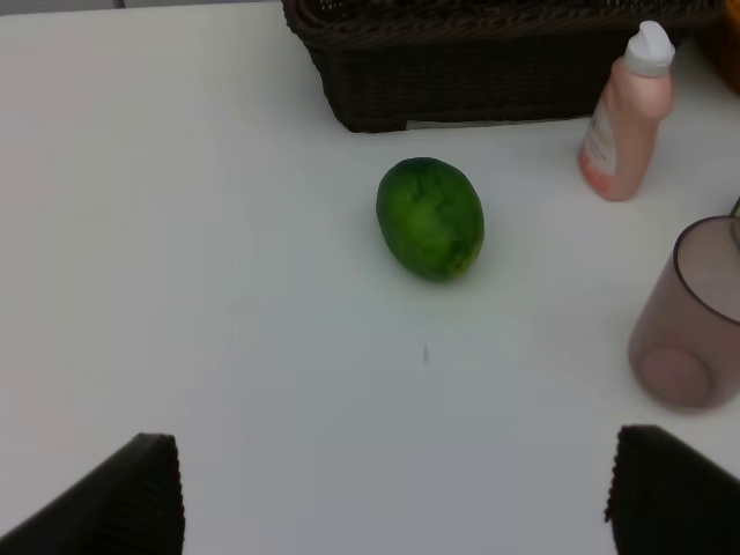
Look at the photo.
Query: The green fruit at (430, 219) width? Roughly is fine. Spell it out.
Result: six centimetres
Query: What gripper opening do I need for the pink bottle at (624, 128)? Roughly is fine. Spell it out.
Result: four centimetres
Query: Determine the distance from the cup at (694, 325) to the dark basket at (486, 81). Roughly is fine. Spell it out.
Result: twenty-four centimetres
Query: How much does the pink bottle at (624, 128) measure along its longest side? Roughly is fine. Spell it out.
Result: twelve centimetres
